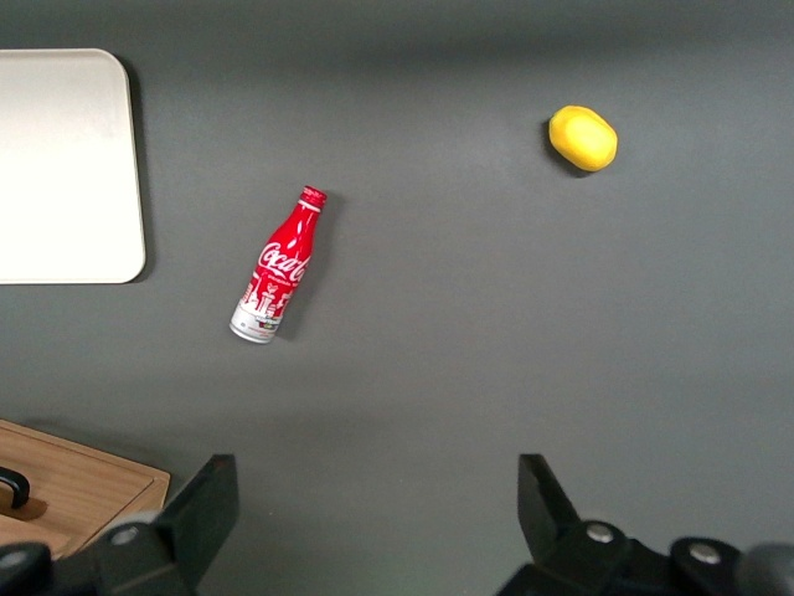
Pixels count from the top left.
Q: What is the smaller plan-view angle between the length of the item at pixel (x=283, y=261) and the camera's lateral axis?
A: 61°
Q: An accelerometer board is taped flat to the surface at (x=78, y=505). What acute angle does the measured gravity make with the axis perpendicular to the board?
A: 88°
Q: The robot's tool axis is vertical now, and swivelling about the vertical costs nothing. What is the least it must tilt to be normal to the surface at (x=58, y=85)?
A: 0°
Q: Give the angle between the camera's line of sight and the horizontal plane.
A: 79°
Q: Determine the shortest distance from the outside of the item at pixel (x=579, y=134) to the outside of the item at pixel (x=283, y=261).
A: 25.3 cm
